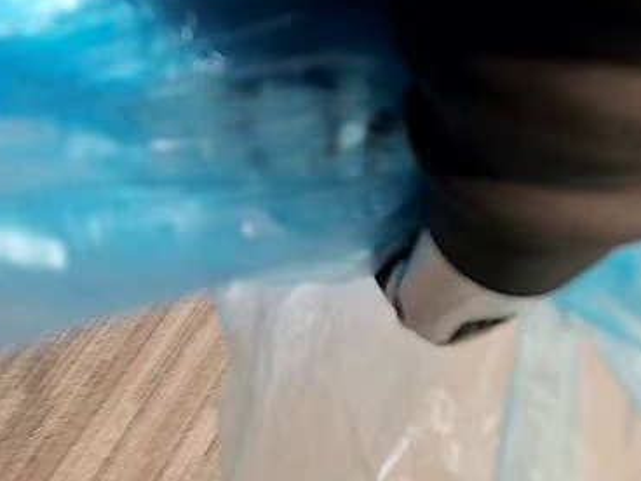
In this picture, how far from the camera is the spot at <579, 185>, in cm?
The depth is 9.0 centimetres.
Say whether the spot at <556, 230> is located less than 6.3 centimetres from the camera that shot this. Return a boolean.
False
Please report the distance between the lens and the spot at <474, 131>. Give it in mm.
Its depth is about 87 millimetres.
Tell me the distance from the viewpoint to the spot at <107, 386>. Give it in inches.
The camera is 24.3 inches from the spot at <107, 386>.
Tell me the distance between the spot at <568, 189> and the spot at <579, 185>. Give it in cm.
About 0.2 centimetres apart.
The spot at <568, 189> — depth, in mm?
That's 92 millimetres.
